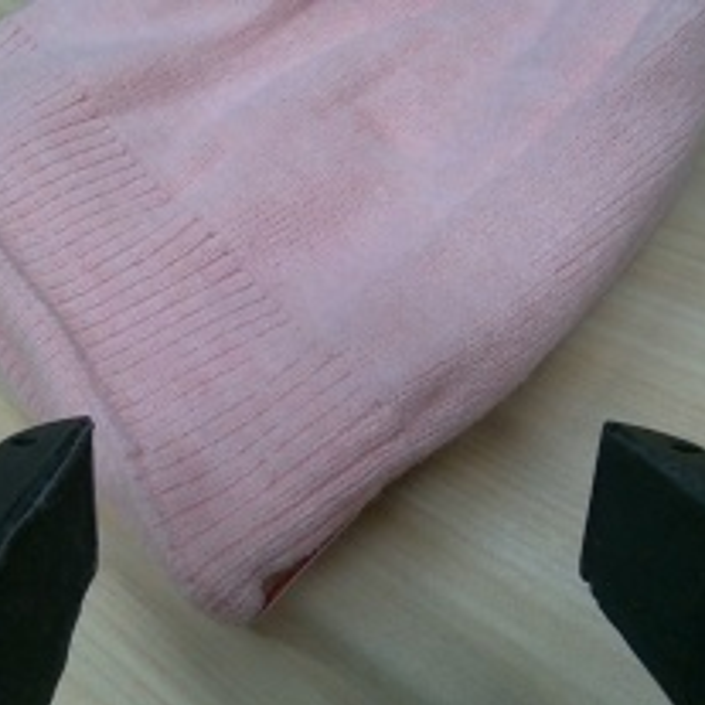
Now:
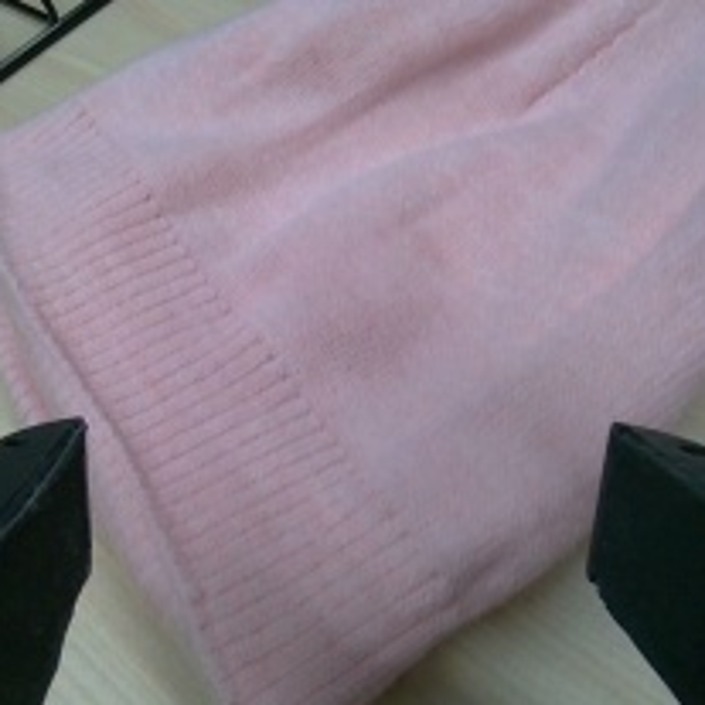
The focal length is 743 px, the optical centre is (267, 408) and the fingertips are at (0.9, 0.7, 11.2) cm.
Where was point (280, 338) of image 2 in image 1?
[220, 217]
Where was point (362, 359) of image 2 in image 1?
[305, 231]
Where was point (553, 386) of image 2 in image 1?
[495, 223]
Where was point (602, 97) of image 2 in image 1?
out of view
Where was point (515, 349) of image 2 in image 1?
[457, 197]
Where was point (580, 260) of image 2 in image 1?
[519, 113]
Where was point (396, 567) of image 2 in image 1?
[340, 402]
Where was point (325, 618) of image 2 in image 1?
[267, 459]
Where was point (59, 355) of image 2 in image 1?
out of view
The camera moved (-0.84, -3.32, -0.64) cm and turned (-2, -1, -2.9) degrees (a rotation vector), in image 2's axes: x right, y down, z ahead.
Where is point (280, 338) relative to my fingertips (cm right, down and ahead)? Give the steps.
Same point in image 1: (220, 217)
Lens distortion: small
Without the rotation = (220, 217) rotated by (2, 1, 2.9) degrees = (243, 187)
Parallax in y = 187 - 338 = -151 px
Pixels from centre = 187 - 408 = -221 px
Depth = (focal length * move down - pixels from centre * move ahead) / parallax = (743 * (-3.32) - (-221) * (-0.64)) / (-151) = (-2466.76 - 141.44) / (-151) = -2608.2 / (-151) = 17.3 cm
Right of the camera = (x - centre x) * depth / focal length = (280 - 267) * 17.3 / 743 = 0.3 cm
Down from the camera = (y - centre y) * depth / focal length = (338 - 408) * 17.3 / 743 = -1.6 cm
Offset = (right, down, depth) - fingertips = (0.3, -1.6, 17.3) - (0.9, 0.7, 11.2) = (-0.6, -2.3, 6.1) cm
If I closed now, would that point be between the fingertips? no
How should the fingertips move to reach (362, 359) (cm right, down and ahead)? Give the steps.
Same point in image 1: (305, 231)
Lens distortion: small
Without the rotation = (305, 231) rotated by (2, 1, 2.9) degrees = (328, 206)
Parallax in y = 206 - 359 = -153 px
Pixels from centre = 206 - 408 = -202 px
Depth = (focal length * move down - pixels from centre * move ahead) / parallax = (743 * (-3.32) - (-202) * (-0.64)) / (-153) = (-2466.76 - 129.28) / (-153) = -2596.04 / (-153) = 17.0 cm
Right of the camera = (x - centre x) * depth / focal length = (362 - 267) * 17.0 / 743 = 2.2 cm
Down from the camera = (y - centre y) * depth / focal length = (359 - 408) * 17.0 / 743 = -1.1 cm
Offset = (right, down, depth) - fingertips = (2.2, -1.1, 17.0) - (0.9, 0.7, 11.2) = (1.3, -1.8, 5.8) cm
If I closed now, would that point be between the fingertips? no
